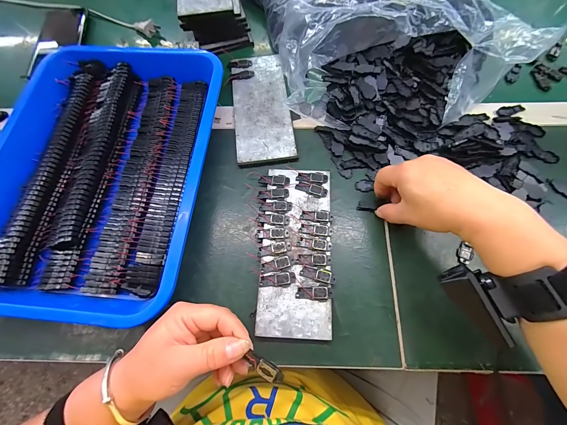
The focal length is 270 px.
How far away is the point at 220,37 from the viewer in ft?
1.423

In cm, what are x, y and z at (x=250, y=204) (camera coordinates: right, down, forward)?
(-4.2, -1.0, 33.5)

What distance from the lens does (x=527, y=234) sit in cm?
20.0

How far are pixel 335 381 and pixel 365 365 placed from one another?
0.553ft

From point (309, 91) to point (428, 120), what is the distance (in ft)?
0.560

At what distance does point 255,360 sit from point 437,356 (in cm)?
18.7

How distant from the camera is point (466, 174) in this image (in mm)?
239

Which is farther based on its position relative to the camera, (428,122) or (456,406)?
(456,406)

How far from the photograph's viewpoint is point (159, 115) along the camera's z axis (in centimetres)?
37.3

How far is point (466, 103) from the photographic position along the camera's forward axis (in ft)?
1.236

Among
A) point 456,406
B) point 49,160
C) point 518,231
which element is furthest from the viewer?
point 456,406

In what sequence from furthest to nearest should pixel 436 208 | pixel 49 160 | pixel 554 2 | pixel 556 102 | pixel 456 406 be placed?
pixel 456 406 > pixel 554 2 > pixel 556 102 > pixel 49 160 > pixel 436 208

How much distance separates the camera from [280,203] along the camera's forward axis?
330 millimetres

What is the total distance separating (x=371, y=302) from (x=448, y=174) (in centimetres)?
15.2

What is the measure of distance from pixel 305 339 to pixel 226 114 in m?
0.316

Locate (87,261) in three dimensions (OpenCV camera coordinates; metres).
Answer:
(-0.224, 0.056, 0.310)

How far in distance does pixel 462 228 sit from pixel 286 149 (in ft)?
0.723

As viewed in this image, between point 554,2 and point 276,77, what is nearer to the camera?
point 276,77

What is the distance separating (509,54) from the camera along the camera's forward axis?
13.25 inches

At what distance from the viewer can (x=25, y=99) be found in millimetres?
358

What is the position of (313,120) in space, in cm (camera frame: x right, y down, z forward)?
(4.2, -13.2, 38.3)

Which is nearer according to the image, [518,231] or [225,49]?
[518,231]

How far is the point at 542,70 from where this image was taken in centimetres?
40.4
